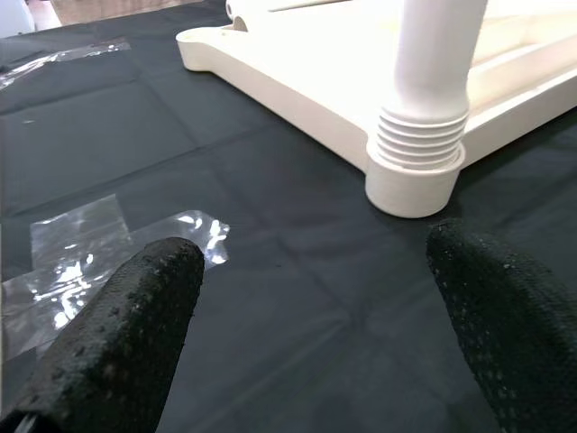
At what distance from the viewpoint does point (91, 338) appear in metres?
0.058

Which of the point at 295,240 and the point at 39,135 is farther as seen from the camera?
the point at 39,135

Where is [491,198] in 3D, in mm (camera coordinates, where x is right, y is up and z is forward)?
(138, 13, 248)

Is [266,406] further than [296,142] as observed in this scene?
No

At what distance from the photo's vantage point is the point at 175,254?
0.084m

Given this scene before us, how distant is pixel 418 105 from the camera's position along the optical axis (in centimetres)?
19.0

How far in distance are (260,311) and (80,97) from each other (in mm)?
385

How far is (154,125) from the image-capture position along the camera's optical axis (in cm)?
36.6

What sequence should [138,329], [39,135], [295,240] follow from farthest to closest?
[39,135] → [295,240] → [138,329]

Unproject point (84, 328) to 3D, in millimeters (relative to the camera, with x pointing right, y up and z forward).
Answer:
(-34, -18, 60)

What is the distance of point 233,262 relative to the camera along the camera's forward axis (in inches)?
8.81

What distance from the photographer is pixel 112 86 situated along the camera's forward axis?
0.451 meters

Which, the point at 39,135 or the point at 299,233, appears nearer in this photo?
the point at 299,233

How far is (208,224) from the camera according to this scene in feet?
0.825

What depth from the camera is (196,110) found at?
0.385m

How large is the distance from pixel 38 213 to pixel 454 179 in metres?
0.298

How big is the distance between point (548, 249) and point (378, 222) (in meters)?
0.100

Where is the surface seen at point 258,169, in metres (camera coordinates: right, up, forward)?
(-0.027, 0.039, 0.297)

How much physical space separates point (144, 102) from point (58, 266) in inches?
9.47

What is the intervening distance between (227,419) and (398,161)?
0.528 feet

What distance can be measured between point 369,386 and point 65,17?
1.287 metres

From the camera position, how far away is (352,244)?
0.227 metres

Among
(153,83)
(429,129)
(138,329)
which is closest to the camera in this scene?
(138,329)
